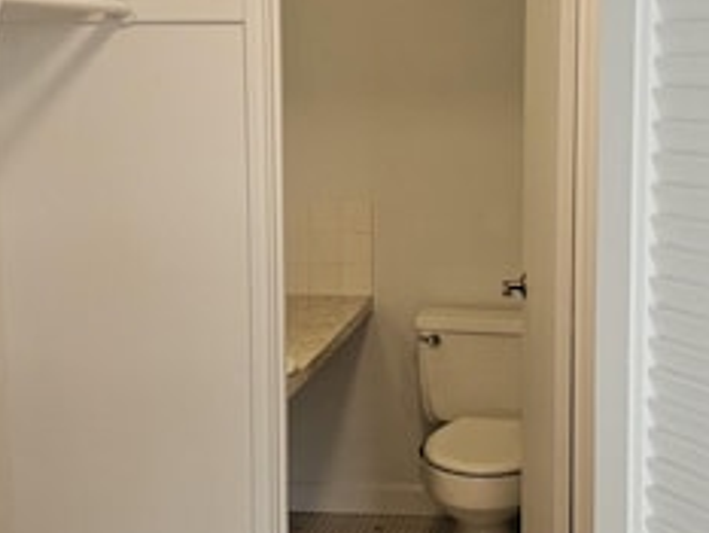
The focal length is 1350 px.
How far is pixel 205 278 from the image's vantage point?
3.05 metres

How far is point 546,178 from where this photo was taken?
3128 millimetres

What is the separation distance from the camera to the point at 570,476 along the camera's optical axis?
3.07 meters

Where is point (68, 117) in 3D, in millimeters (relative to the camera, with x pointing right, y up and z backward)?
(-641, 335, -3042)

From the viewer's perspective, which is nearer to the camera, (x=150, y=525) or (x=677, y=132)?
(x=677, y=132)

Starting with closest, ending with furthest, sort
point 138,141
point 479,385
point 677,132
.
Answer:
point 677,132
point 138,141
point 479,385

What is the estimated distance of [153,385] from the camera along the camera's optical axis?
10.2 ft

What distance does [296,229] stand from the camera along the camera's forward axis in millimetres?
4679

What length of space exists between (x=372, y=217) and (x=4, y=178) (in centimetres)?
176

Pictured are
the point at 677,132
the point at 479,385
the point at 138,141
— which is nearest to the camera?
the point at 677,132

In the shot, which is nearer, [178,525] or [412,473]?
[178,525]

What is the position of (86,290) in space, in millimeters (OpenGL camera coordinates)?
(-611, -55, -3097)

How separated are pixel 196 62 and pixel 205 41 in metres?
0.05

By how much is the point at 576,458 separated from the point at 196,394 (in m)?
0.87

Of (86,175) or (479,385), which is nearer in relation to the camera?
(86,175)

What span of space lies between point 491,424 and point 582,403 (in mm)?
1281

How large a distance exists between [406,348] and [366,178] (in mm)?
607

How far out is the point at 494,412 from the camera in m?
4.40

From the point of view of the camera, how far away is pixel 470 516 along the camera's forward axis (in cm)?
403

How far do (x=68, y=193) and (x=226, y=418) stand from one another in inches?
24.5

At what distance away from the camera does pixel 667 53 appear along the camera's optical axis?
1.26 metres

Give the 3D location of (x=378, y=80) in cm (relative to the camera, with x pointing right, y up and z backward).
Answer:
(8, 63, -455)

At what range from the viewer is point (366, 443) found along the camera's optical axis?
477 centimetres
